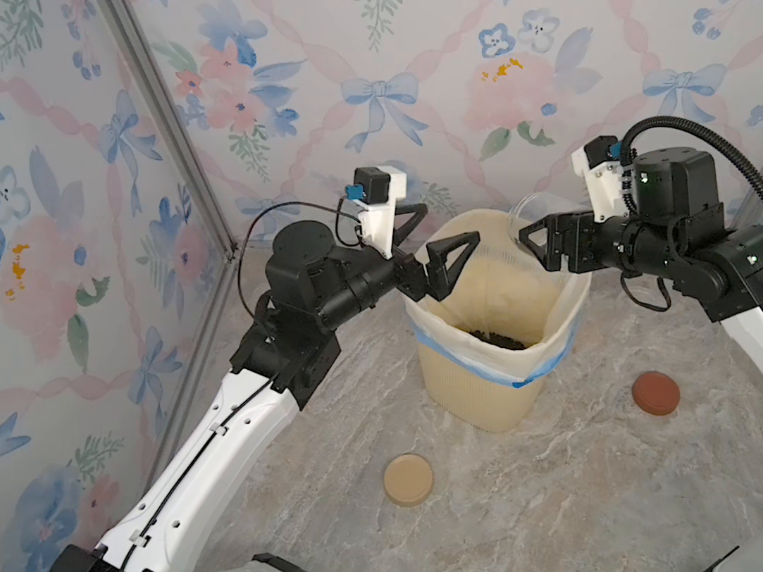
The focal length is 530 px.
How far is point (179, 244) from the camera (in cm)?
108.0
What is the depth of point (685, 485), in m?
0.888
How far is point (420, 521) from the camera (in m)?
0.846
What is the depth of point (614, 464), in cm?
90.6
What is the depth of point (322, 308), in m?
0.542
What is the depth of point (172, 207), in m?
1.047
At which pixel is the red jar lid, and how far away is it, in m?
(658, 394), 0.978 m
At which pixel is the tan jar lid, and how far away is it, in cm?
(409, 480), 87.3 cm
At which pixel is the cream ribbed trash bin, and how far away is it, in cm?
(485, 404), 97.0 cm
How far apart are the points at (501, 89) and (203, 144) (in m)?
0.602
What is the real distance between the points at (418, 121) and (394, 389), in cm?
52.2
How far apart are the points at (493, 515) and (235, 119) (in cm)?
86.9
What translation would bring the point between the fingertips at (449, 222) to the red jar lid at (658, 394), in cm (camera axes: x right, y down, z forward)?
38.8, 26.9, 34.1
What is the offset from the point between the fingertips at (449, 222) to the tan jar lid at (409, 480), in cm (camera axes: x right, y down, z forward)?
-6.6, 39.4, 23.7
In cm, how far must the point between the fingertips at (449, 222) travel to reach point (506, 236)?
10.2
